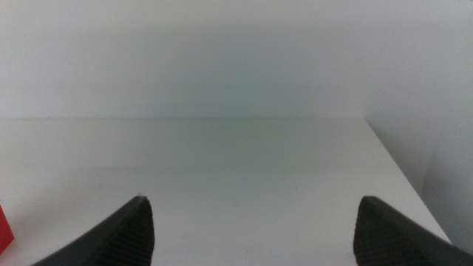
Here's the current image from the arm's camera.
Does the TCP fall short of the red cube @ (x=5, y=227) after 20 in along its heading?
No
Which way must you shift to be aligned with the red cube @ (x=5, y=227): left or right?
Left
